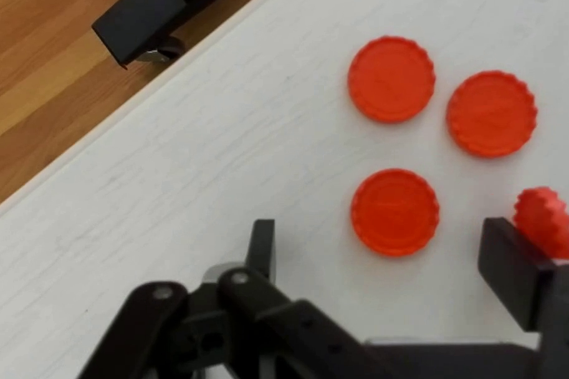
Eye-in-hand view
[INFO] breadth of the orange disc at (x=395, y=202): 3.1 centimeters
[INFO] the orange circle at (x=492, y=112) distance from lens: 16.6 centimeters
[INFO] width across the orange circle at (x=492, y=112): 3.2 centimeters
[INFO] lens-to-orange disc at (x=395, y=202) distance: 16.5 centimeters
